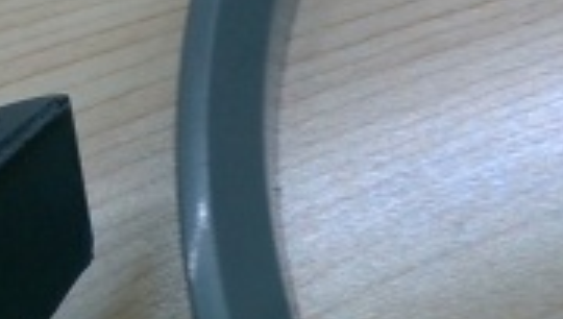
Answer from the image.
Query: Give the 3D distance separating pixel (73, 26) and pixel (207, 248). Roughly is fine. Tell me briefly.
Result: distance from pixel (73, 26) to pixel (207, 248) is roughly 6 centimeters
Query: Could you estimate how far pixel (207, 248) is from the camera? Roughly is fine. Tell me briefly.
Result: The scene depth at pixel (207, 248) is 9 centimeters.
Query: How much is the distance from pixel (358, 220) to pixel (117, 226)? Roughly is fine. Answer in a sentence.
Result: A straight line from pixel (358, 220) to pixel (117, 226) would be 4 centimeters long.
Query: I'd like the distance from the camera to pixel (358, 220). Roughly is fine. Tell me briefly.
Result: Pixel (358, 220) lies at roughly 11 centimeters from the camera.
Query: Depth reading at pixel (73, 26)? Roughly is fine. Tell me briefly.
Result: The camera is separated from pixel (73, 26) by 13 centimeters.
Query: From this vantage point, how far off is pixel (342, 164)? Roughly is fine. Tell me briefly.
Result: In camera coordinates, pixel (342, 164) has a depth of 12 centimeters.
